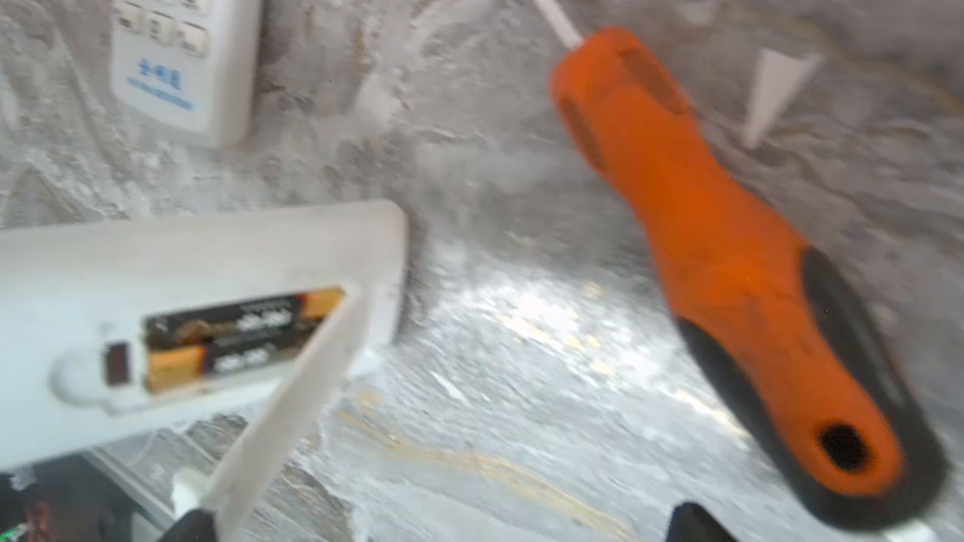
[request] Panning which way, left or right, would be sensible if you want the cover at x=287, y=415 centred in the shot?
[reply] left
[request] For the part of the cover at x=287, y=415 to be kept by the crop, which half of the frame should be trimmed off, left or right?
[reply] right
